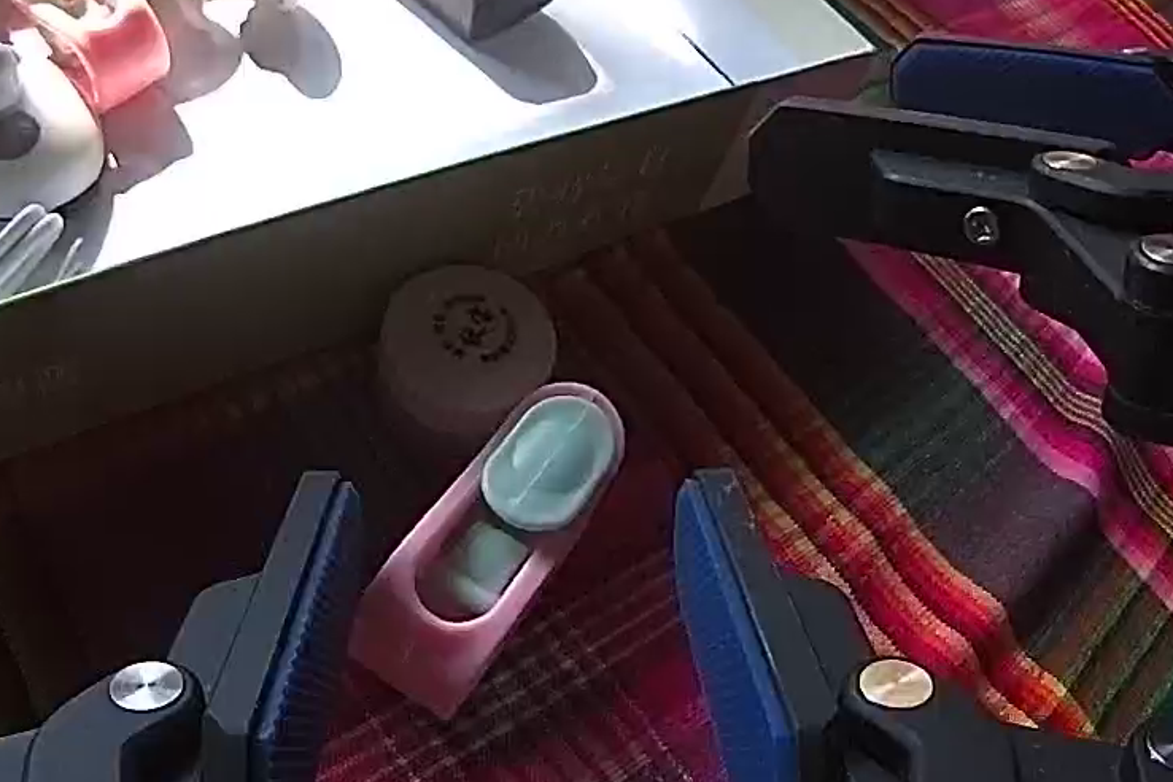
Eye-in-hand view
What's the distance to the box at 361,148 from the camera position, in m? about 0.193 m
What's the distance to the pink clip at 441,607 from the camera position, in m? about 0.116 m
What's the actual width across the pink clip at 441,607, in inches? about 0.7 in
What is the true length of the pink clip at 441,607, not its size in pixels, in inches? about 1.8 in
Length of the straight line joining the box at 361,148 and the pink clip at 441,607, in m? about 0.103 m
